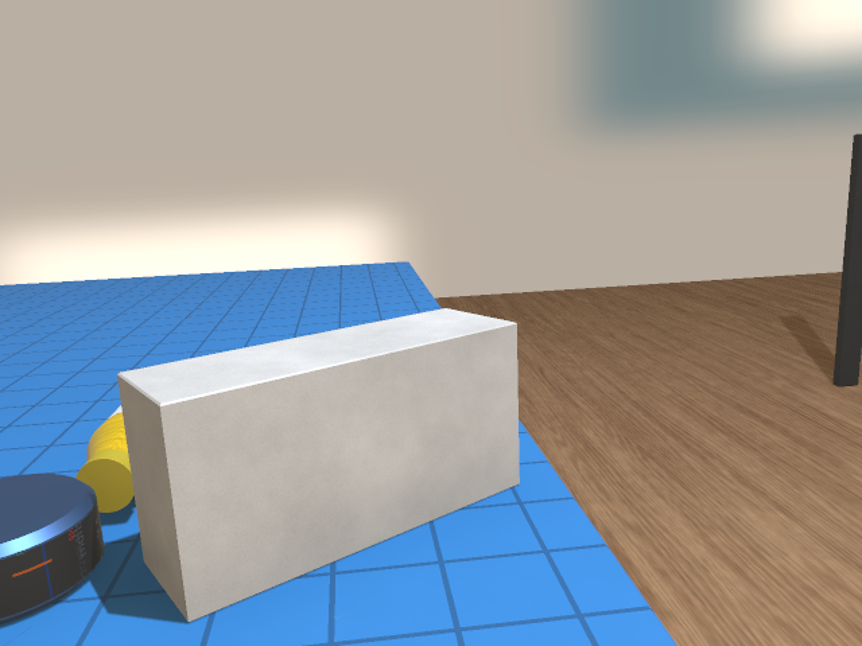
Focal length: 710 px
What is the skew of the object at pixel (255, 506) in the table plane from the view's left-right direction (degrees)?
Roughly 38 degrees.

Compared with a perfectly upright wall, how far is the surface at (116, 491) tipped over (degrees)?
Roughly 0 degrees.

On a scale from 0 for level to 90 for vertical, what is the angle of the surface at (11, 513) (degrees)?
Roughly 0 degrees.

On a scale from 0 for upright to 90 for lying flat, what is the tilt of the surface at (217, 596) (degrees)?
Roughly 0 degrees.

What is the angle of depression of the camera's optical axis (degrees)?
Roughly 12 degrees.

